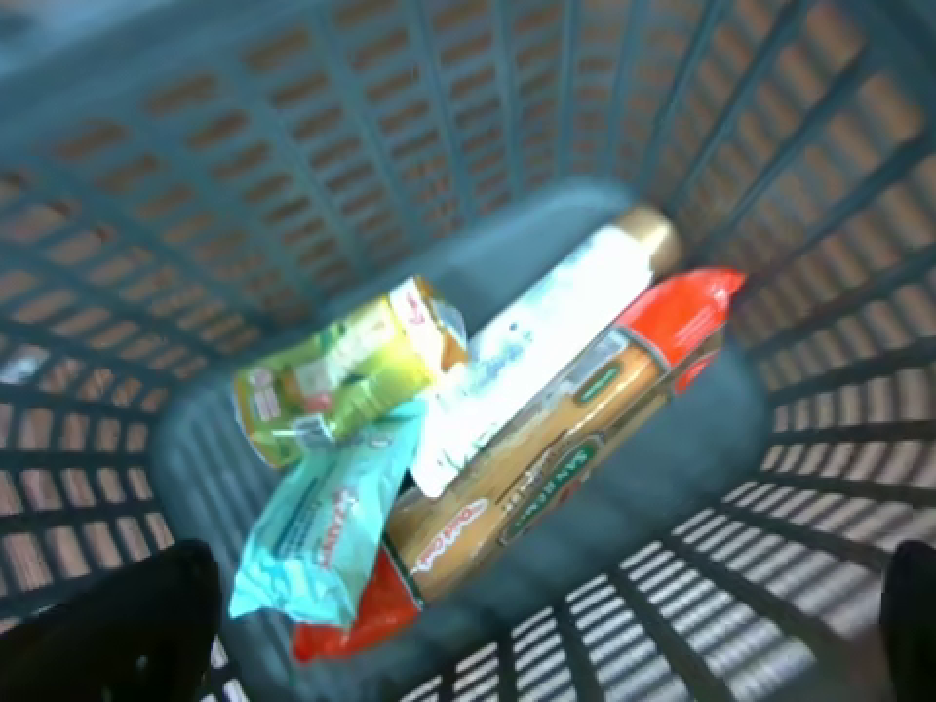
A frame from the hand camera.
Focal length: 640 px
what's the forward distance to the white tube from the fingertips along the gripper's pointing direction
Measure in centimetres. A rough figure will do.
27 cm
Within 3.8 cm, is the end effector aimed at the white tube?
no
Give me the side offset to the light blue wrapper, measured from the fingertips. Measure in centimetres. A rough figure will do.
12 cm left
is the green pouch left of the jaws
yes
Project the fingertip-to-green pouch vector onto the approach axis: how long is it? Measure in centimetres. A rough figure will do.
25 cm
